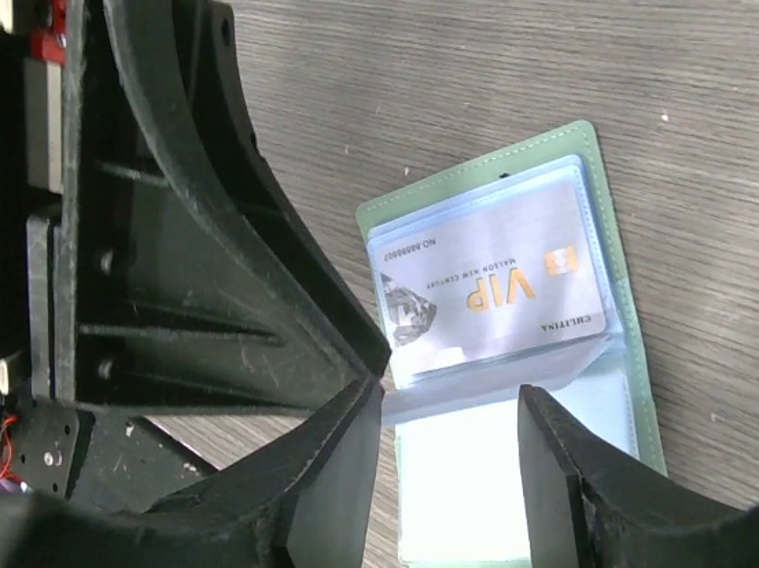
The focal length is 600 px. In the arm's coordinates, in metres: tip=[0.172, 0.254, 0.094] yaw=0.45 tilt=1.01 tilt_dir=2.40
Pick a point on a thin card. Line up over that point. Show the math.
Thin card: pixel (489, 288)
Where the gripper would land: (558, 382)
Error right in the image: about -0.022 m
Error up in the image: about 0.034 m
Image right, in the arm's axes = (cos(yaw), sin(yaw)) = (cos(0.45), sin(0.45)) = (0.900, 0.435)
Image up, in the arm's axes = (-sin(yaw), cos(yaw)) = (-0.435, 0.900)
Move = error right * image right + error up * image up = -0.022 * (0.900, 0.435) + 0.034 * (-0.435, 0.900) = (-0.035, 0.021) m
Target = tip + move = (0.172, 0.254) + (-0.035, 0.021) = (0.137, 0.275) m
Distance to move = sqrt((-0.035)^2 + 0.021^2) = 0.041 m
Lined up to begin with (within 0.02 m)? 0.041 >= 0.02, so no
